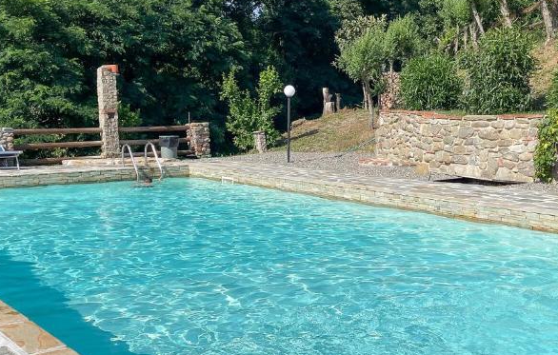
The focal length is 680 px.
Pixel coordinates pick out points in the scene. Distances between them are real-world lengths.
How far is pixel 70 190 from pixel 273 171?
3.98 metres

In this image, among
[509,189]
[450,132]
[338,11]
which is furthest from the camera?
[338,11]

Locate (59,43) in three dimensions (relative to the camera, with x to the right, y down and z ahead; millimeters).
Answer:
(-5934, -3664, 19126)

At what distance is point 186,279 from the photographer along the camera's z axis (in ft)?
23.3

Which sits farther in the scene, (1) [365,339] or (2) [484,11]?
(2) [484,11]

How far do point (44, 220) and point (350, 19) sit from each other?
20.8 m

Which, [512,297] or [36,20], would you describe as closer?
[512,297]

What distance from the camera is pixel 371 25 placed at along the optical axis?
24.9 m

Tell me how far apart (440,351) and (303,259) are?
9.66ft

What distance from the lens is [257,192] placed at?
12763 mm

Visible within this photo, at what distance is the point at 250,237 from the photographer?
894 centimetres

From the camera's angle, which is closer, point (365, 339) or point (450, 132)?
point (365, 339)

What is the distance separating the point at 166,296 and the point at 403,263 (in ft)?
8.39

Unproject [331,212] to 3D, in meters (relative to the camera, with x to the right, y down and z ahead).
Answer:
(0.82, 0.54, 10.43)

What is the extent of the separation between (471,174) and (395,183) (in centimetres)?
162

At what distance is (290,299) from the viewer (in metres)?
6.33

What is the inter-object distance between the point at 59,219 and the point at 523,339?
7564 millimetres

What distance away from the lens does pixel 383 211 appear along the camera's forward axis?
10319 millimetres

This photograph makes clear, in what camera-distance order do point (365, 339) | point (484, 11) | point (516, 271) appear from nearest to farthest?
point (365, 339)
point (516, 271)
point (484, 11)

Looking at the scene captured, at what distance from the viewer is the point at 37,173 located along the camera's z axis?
14.3 metres

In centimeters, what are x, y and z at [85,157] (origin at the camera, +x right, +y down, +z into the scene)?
(-472, -50, 1726)

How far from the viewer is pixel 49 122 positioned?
62.7ft

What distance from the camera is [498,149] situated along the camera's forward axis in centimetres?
1164
